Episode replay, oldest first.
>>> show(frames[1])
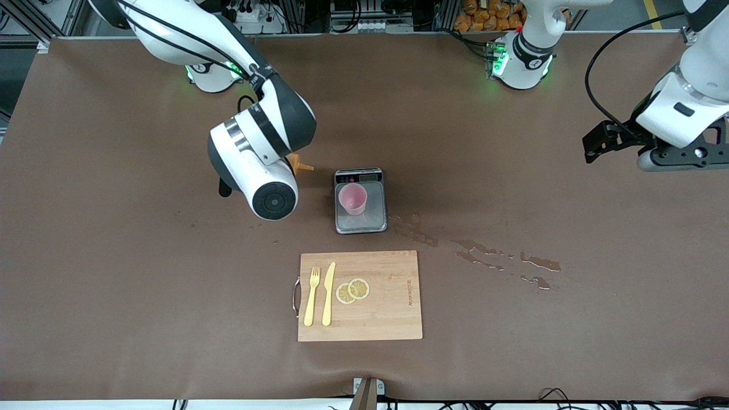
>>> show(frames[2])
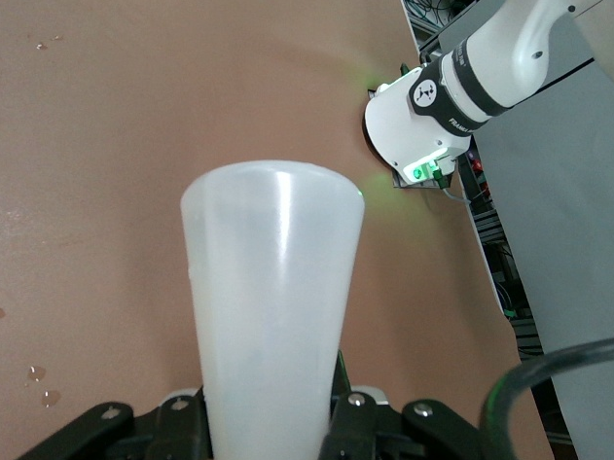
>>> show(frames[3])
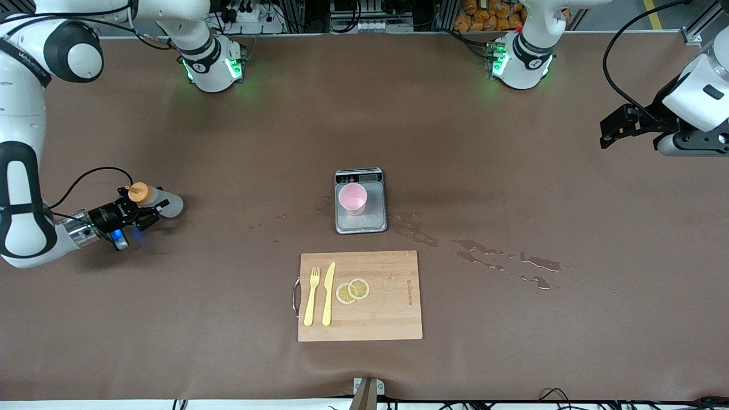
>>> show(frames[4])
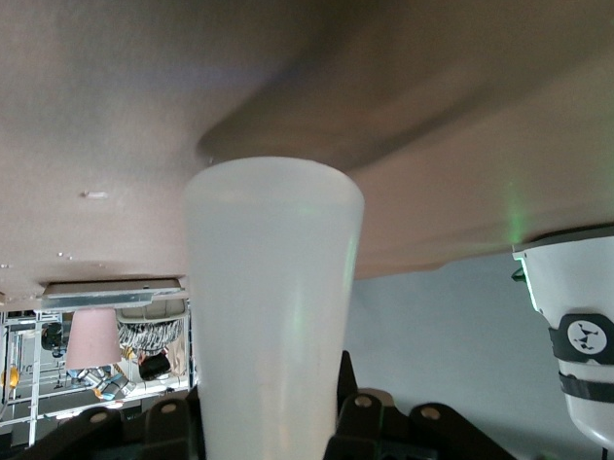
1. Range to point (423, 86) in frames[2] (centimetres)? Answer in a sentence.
Its depth is about 54.2 centimeters.
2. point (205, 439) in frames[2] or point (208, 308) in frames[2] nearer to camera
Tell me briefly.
Point (205, 439) in frames[2].
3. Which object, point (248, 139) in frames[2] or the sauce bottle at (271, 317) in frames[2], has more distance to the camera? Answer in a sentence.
My answer is point (248, 139) in frames[2].
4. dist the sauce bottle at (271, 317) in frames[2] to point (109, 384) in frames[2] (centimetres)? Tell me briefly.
Best guess: 27.6 centimeters.
